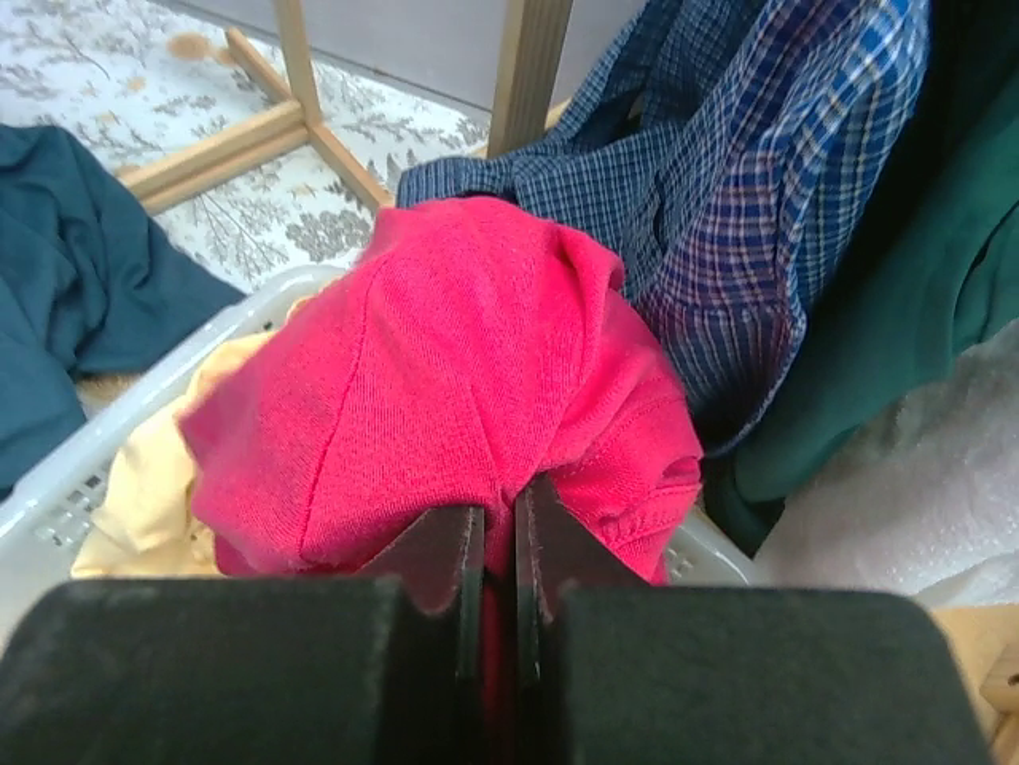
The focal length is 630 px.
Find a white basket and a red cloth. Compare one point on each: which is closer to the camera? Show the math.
White basket: pixel (43, 518), depth: about 30.8 cm
Red cloth: pixel (480, 359), depth: about 11.8 cm
Depths: 11.8 < 30.8
Answer: red cloth
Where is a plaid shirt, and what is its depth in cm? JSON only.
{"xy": [726, 203], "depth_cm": 14.8}
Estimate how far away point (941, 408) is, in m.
0.208
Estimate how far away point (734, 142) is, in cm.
17.3
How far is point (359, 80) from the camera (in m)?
0.604
